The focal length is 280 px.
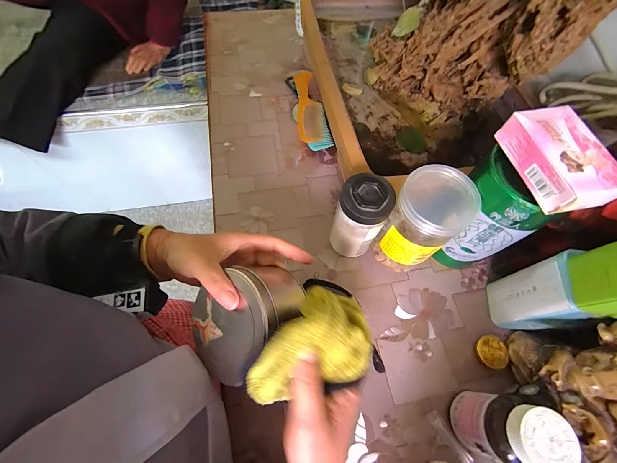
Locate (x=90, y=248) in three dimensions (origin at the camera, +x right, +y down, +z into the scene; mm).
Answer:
(-221, 17, 282)

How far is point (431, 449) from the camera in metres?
0.327

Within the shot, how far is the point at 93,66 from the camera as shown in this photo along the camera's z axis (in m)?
0.945

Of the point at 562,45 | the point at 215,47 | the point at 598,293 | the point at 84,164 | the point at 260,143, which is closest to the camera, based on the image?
the point at 598,293

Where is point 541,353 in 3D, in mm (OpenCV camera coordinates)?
(292, 154, 350)

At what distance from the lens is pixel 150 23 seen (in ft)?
3.240

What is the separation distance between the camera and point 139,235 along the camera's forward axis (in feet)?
0.973

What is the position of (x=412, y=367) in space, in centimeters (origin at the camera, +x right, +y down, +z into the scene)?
(13.7, 18.0, 36.8)

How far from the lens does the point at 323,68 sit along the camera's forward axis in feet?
1.594

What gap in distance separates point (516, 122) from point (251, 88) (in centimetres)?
49.0

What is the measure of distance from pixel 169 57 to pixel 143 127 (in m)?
0.267

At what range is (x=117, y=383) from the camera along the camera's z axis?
186mm

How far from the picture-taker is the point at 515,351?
1.203 feet

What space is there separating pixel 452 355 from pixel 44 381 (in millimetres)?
417

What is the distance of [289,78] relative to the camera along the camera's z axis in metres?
0.587

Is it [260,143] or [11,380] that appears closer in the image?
[11,380]

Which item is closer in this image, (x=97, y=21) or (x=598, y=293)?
(x=598, y=293)

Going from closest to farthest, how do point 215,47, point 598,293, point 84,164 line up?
point 598,293, point 215,47, point 84,164

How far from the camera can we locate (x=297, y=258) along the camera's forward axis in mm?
304

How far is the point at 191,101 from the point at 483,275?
1.003 meters

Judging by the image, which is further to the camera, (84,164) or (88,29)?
(84,164)

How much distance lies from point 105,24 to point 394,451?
1.385 metres

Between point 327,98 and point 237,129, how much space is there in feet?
0.596
